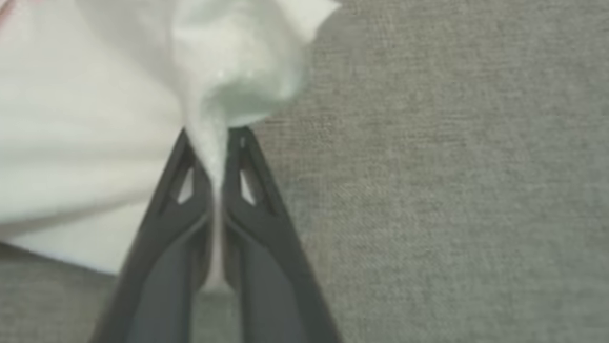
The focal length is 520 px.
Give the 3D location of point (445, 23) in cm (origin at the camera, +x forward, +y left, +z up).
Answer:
(17.1, -4.5, 4.7)

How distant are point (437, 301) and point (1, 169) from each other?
10.3 centimetres

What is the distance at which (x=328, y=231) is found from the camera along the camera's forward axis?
13.6 cm

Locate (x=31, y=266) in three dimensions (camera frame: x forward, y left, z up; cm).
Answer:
(13.0, 7.2, -2.6)

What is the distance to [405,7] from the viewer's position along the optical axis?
0.17 m

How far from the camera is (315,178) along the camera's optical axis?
143 millimetres

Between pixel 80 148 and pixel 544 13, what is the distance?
146 mm

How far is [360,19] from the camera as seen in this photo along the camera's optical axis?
0.568 ft

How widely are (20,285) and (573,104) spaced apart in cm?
15.5

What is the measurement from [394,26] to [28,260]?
0.13 m

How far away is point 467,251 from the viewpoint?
0.13m

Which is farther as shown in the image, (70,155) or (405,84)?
(405,84)

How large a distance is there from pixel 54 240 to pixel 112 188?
0.02 metres

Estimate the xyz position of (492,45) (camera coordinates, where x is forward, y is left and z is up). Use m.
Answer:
(0.166, -0.056, 0.039)

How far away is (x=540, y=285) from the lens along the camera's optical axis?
13.1cm

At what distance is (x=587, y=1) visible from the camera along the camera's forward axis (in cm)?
17.5

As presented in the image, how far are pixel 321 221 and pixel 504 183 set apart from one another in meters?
0.05

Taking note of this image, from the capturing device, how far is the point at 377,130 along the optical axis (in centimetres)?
15.1

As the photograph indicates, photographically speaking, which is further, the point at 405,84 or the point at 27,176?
the point at 405,84

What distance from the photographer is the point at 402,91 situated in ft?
0.52
